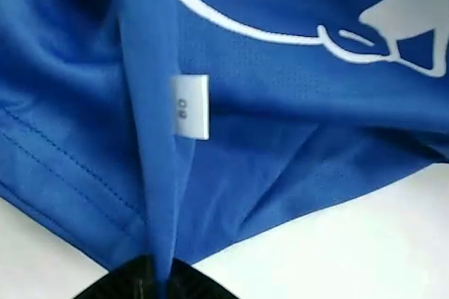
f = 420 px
> distance from the small white label at (191, 106) to the blue shirt at (255, 163)?
35mm
> Can I get the width of the small white label?
11mm
> For this image, determine the depth of the small white label.
139mm
> How far away from the viewer does the blue shirt sit?
157mm
> Tell me the actual length of the small white label.
20mm
